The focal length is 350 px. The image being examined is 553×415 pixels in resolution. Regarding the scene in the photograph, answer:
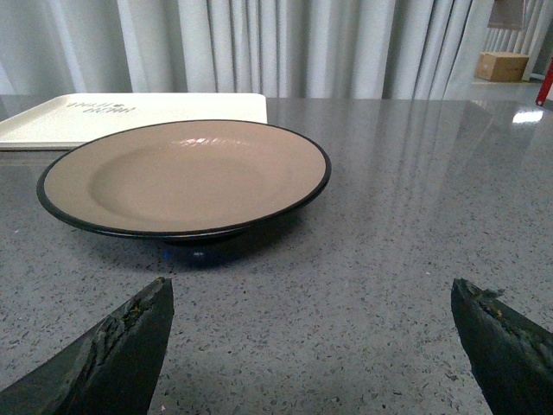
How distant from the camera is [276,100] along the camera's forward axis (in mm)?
672

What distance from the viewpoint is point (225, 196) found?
0.972 feet

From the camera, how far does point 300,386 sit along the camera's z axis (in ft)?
0.55

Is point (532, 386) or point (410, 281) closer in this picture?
point (532, 386)

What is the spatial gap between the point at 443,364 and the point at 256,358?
0.10 metres

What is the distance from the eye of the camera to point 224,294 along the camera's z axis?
0.22m

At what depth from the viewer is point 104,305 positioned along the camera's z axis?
21.0 cm

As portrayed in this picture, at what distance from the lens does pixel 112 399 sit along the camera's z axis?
0.07 metres

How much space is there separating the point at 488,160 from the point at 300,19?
16.90 inches

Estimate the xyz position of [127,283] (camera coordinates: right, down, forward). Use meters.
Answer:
(-0.099, 0.047, 0.227)

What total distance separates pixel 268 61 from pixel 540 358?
68.5 centimetres

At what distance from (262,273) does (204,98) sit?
1.689 ft

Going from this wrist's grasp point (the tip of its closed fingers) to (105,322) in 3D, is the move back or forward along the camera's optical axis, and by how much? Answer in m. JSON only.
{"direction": "back", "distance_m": 0.023}

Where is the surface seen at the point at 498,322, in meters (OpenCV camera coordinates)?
(0.052, 0.026, 0.080)

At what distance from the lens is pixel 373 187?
1.170 feet

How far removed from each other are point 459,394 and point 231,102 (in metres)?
0.58

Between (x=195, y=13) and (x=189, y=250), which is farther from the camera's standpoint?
(x=195, y=13)

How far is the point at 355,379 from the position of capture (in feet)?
0.56

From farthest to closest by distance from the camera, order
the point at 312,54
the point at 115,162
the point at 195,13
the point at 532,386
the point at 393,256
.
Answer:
the point at 312,54
the point at 195,13
the point at 115,162
the point at 393,256
the point at 532,386

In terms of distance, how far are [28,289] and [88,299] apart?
0.145ft

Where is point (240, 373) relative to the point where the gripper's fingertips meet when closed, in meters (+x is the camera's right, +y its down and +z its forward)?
(-0.026, 0.059, 0.072)

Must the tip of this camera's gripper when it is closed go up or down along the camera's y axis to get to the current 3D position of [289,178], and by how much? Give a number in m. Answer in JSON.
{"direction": "up", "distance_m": 0.050}

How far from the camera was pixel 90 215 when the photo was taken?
0.712 feet

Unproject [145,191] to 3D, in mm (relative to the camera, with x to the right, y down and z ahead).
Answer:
(-115, -18, 302)

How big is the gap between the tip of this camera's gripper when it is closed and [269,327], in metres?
0.11

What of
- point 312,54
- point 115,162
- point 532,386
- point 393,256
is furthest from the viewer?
point 312,54

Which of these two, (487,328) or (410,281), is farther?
(410,281)
